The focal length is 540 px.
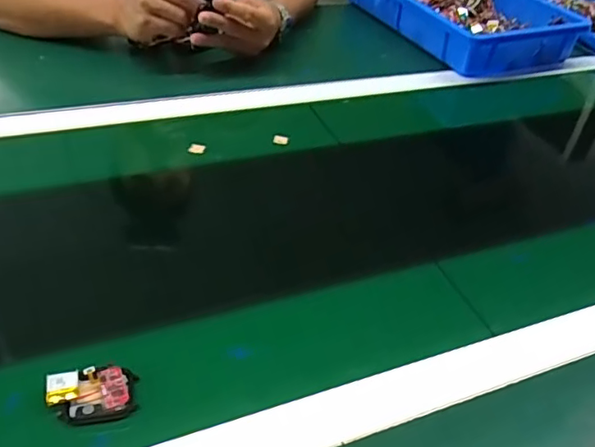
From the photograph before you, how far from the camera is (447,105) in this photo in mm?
843

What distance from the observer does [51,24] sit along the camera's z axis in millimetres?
759

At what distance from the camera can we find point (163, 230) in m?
1.175

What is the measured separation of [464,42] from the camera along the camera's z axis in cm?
77.7

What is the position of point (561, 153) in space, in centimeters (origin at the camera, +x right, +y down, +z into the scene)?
(128.1, -33.6, 261.1)

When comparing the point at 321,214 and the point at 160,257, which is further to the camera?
the point at 321,214

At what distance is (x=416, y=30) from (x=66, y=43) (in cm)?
50.4

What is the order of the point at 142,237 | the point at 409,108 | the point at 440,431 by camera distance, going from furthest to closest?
the point at 142,237
the point at 409,108
the point at 440,431

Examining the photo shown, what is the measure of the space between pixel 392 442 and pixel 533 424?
0.344 feet

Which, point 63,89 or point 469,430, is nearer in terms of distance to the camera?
point 469,430

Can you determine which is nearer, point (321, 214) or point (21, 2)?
point (21, 2)

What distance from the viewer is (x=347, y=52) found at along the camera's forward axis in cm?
86.6

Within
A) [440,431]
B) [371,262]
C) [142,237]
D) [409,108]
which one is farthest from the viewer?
[371,262]

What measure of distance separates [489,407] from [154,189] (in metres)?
0.901

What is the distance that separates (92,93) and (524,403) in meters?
0.620

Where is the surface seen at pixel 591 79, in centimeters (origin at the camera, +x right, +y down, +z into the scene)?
(121.7, -59.2, 225.0)

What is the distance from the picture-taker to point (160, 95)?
0.738 metres

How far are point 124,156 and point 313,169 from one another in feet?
1.820

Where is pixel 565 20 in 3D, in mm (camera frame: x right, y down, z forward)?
(410, -306, 838)

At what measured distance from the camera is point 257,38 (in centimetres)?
73.4

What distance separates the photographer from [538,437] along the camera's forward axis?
0.360m

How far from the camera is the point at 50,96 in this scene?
705 millimetres

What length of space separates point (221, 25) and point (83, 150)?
1.557 feet
